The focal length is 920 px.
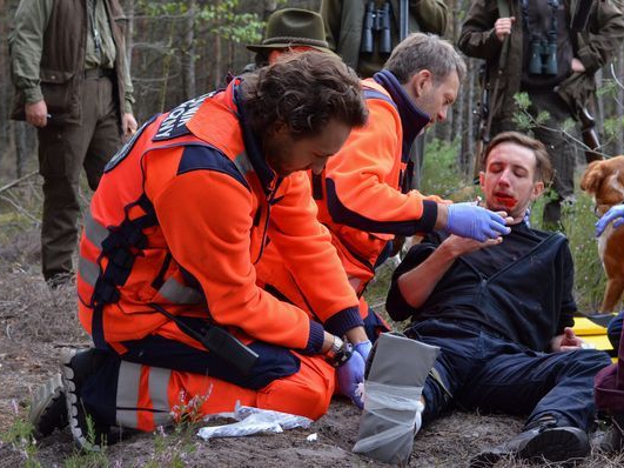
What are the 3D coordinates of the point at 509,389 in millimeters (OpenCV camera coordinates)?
(790, 623, 3684)

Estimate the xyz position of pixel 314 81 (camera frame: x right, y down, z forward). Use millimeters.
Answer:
(7, -470, 2836)

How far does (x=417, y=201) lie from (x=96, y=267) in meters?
1.38

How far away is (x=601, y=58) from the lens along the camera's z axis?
6857 mm

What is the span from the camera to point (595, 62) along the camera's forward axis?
683 centimetres

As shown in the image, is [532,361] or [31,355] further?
[31,355]

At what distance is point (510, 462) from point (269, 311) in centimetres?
94

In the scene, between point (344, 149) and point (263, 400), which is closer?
point (263, 400)

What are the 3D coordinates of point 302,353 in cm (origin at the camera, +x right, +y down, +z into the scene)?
(-3, 44, 338)

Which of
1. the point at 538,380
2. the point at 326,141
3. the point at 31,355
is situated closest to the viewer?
the point at 326,141

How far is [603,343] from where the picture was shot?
4459mm

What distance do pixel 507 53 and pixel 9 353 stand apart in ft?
13.7

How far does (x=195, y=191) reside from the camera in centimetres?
284

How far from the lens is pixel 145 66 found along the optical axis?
18.7 metres

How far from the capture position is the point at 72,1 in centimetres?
603

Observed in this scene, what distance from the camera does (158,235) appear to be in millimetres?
3071

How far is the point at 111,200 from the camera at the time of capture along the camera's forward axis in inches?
123

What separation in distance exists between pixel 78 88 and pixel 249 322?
3.42 meters

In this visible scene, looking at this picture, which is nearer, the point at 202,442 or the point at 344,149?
the point at 202,442

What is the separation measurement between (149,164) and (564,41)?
476cm

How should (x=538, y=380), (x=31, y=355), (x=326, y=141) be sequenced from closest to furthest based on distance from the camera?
(x=326, y=141) < (x=538, y=380) < (x=31, y=355)

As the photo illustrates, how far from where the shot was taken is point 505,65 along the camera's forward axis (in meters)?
6.89

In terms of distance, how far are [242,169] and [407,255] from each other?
4.69 ft
